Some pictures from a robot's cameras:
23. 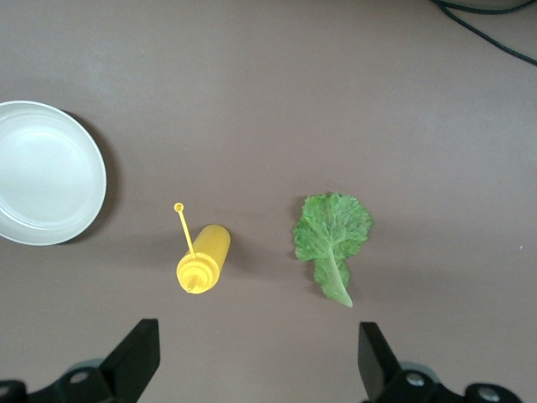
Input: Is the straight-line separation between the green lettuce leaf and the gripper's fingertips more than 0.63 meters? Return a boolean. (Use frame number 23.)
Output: False
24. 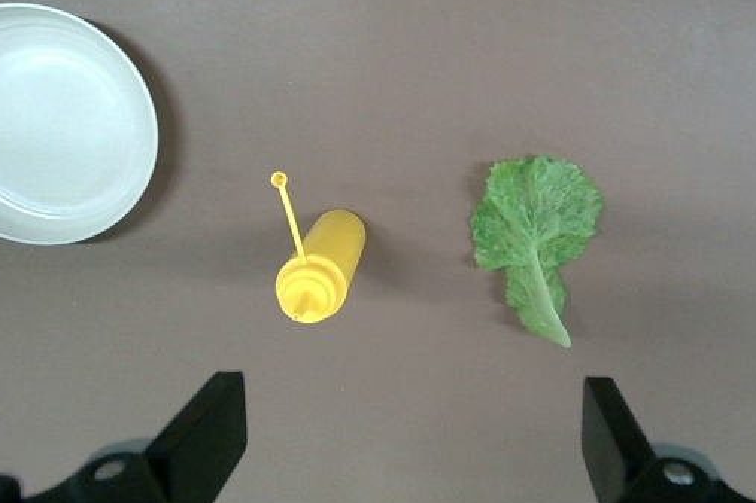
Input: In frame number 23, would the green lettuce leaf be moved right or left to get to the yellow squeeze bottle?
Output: left
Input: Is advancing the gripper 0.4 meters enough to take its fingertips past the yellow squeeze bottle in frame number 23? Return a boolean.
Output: True
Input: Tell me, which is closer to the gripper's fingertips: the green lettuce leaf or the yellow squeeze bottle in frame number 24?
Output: yellow squeeze bottle
